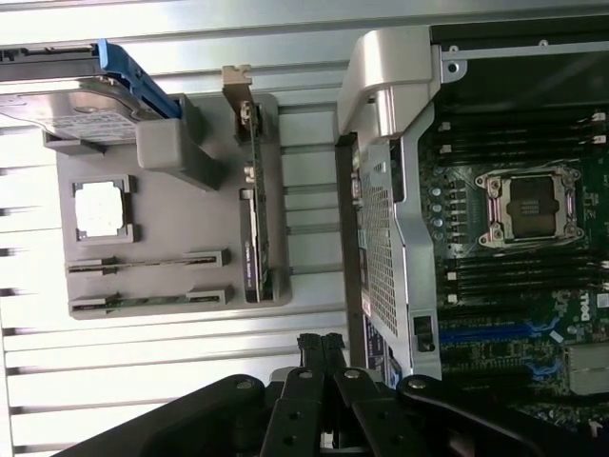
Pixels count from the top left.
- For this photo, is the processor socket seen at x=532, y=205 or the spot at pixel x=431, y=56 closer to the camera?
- The spot at pixel x=431, y=56
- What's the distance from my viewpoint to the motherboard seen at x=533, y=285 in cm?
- 35.7 centimeters
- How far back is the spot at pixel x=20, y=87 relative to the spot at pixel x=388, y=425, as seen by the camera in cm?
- 13.7 centimeters
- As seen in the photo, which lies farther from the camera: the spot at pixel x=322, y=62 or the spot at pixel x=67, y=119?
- The spot at pixel x=322, y=62
